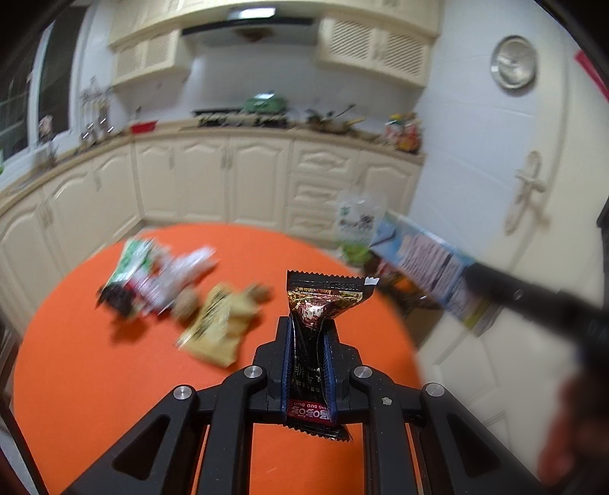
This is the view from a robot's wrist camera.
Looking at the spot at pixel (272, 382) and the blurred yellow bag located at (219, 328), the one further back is the blurred yellow bag located at (219, 328).
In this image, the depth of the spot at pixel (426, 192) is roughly 130 cm.
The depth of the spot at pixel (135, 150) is 136 cm.
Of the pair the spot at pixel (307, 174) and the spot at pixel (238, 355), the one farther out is the spot at pixel (307, 174).
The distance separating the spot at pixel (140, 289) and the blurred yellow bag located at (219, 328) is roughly 13 cm.
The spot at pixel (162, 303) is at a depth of 28 cm.
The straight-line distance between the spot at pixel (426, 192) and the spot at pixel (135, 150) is 212 cm.
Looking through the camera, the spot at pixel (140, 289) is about 27 cm away.
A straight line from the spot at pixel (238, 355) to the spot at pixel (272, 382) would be 21 cm long.
